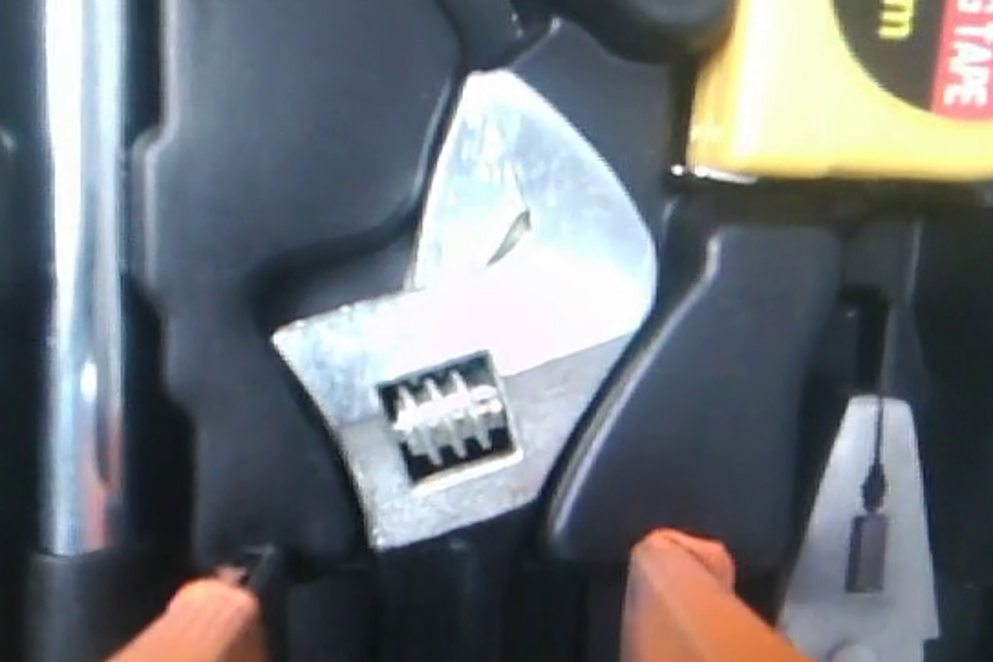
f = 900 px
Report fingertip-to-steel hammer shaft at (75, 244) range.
0.067 m.

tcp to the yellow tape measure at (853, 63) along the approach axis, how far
0.014 m.

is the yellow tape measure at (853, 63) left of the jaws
No.

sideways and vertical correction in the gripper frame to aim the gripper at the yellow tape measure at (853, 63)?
Right 0.047 m; up 0.068 m.

